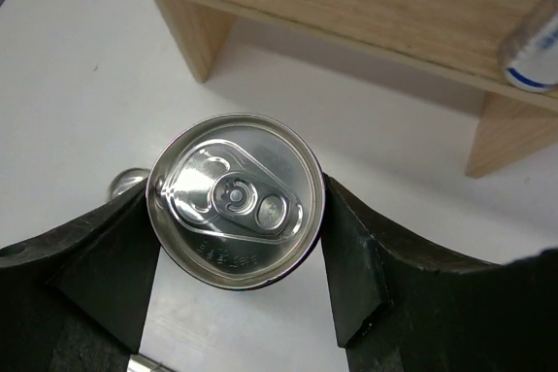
need width of the can located at column 235, row 187
I need it in m. Roughly is fine.
Answer:
about 0.05m
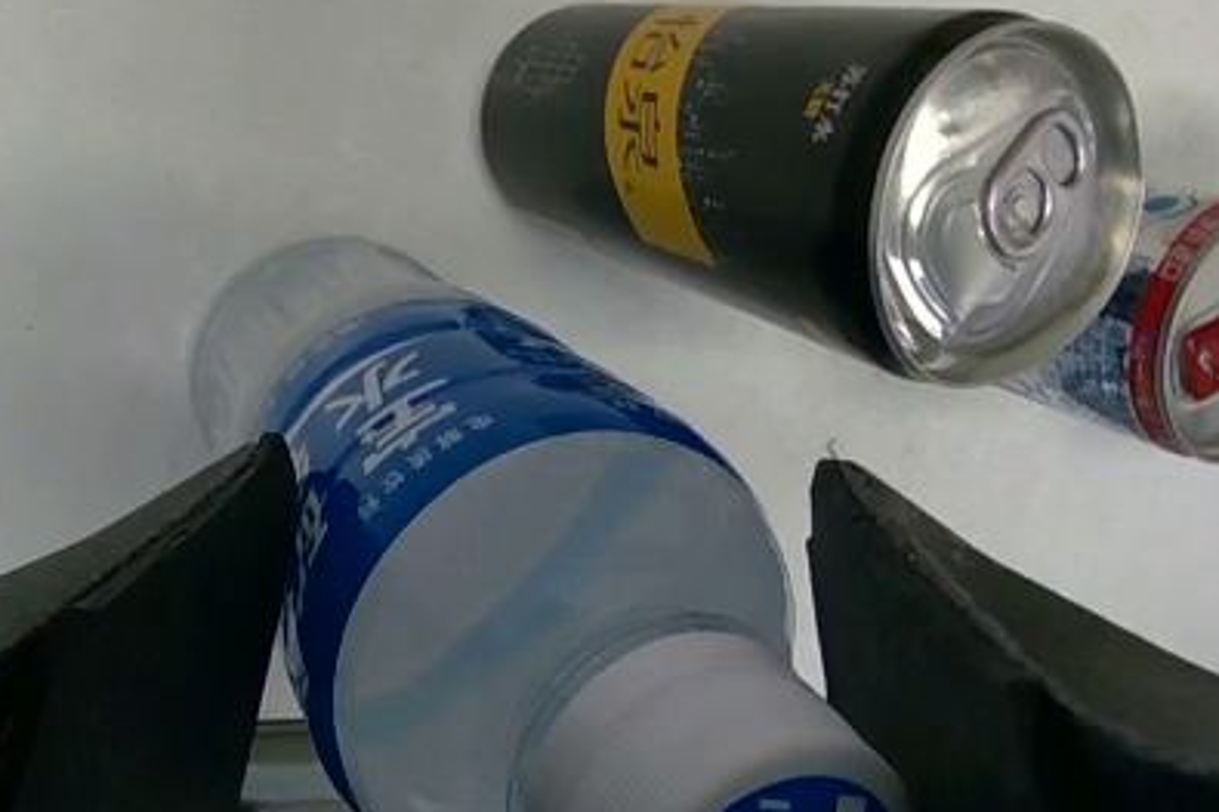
need width of the black can located at column 908, row 183
I need it in m. Roughly is fine.
Answer:
about 0.05m
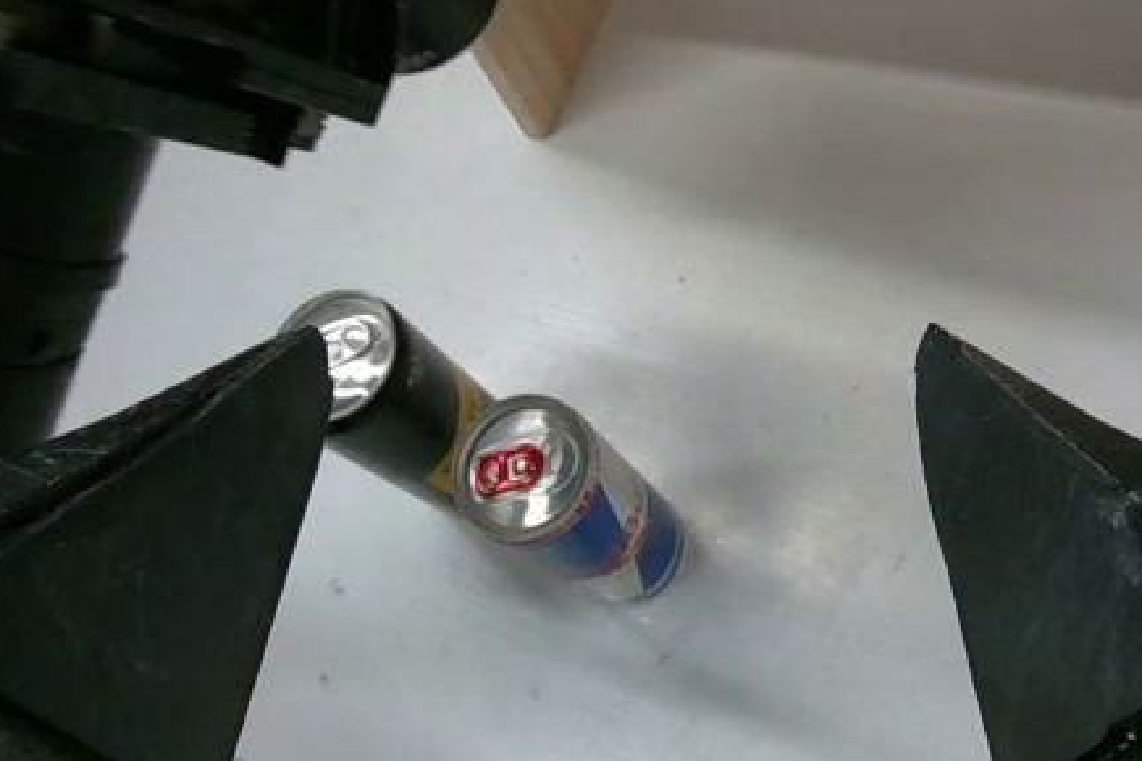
need width of the blue-silver can located at column 542, row 486
I need it in m. Roughly is fine.
Answer:
about 0.04m
